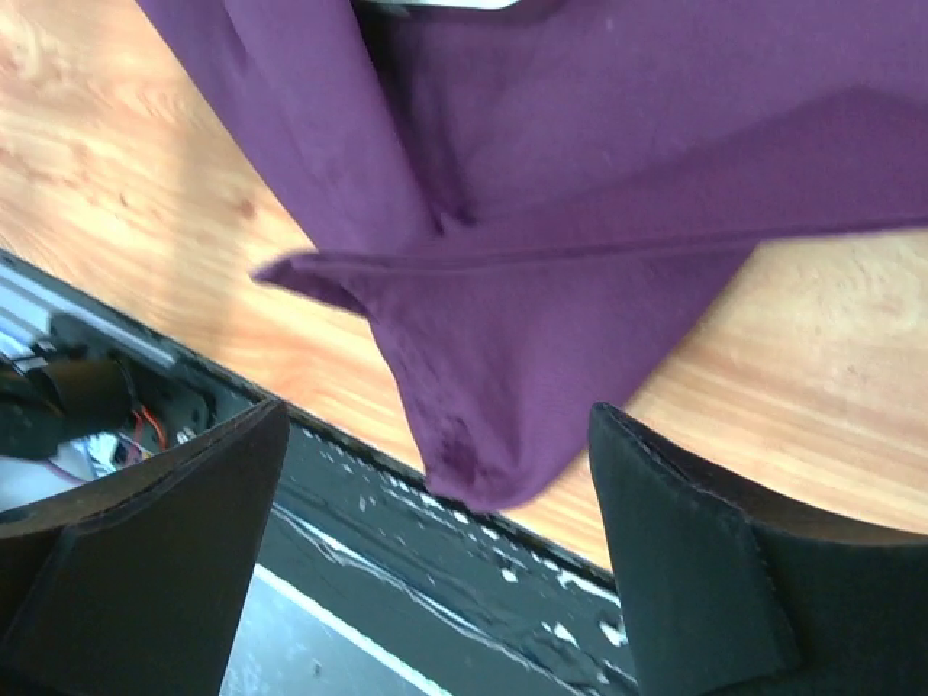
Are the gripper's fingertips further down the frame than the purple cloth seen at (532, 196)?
Yes.
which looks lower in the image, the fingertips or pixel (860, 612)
Pixel (860, 612) is lower in the image.
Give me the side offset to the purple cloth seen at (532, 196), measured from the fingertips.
Roughly 43 millimeters right.
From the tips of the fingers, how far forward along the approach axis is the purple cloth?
160 millimeters ahead.
